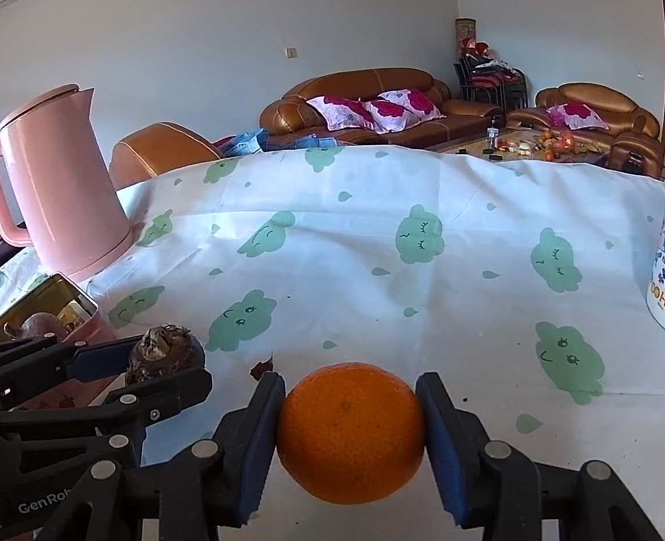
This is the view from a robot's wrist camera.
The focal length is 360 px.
Please report the distance between the lens and the tablecloth seen at 459,261. I need it in cm. Use a full sentence.
Answer:
The distance from the camera to the tablecloth seen at 459,261 is 27 centimeters.
What depth does the camera see the spot at pixel 169,111 at, in cm? Use a full sentence.
Answer:
The camera sees the spot at pixel 169,111 at a depth of 215 centimeters.
Camera-to-spot at pixel 225,171 range, in cm? Use a full sentence.
Answer:
The distance from the camera to the spot at pixel 225,171 is 41 centimeters.
How distant is the tablecloth seen at 459,261 from the spot at pixel 225,171, in cm? Reply in plain English.
Answer:
Straight-line distance, the spot at pixel 225,171 to the tablecloth seen at 459,261: 29 centimeters.
Find the depth of the orange seen at 350,433. I need it in cm. Use a full sentence.
Answer:
Measured from the camera, the orange seen at 350,433 is 9 centimeters away.
Verify: the spot at pixel 461,473 has smaller depth from the camera than the spot at pixel 508,242. (Y/N)
Answer:
Y
Where along the depth axis is the spot at pixel 356,349, counting from the camera, in cm? Use a full sentence.
Answer:
The distance between the lens and the spot at pixel 356,349 is 21 centimeters.
